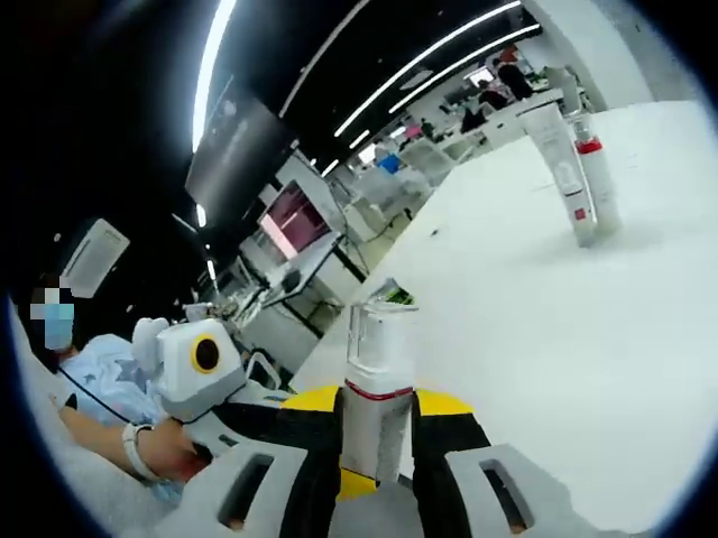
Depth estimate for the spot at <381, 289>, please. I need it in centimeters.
Roughly 54.9 cm.
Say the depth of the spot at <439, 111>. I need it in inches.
Estimated at 155.4 in.
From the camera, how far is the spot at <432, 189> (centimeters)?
Around 208.7 cm.
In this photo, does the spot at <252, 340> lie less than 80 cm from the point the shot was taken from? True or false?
False
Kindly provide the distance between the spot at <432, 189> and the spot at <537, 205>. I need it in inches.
~73.9 in
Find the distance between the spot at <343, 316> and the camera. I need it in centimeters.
The depth is 58.4 cm.
